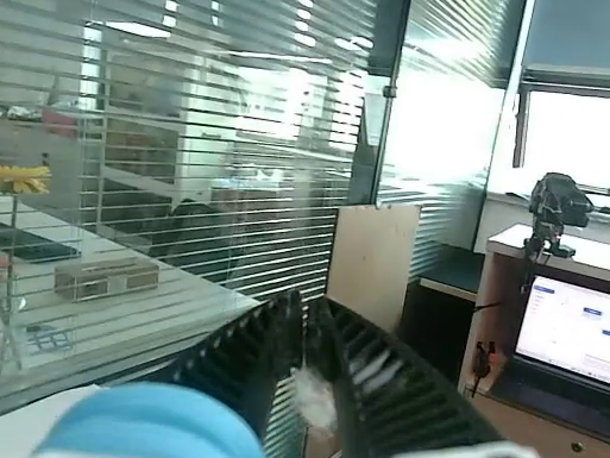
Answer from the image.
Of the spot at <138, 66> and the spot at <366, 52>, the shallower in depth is the spot at <138, 66>.
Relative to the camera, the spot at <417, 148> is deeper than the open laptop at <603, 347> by 0.27 meters.
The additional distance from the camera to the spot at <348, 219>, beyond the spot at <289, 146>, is 0.18 meters.
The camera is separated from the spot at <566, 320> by 1.25 meters.
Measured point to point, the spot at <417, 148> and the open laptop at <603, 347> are 0.68 meters apart.
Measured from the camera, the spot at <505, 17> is 1.78 meters away.
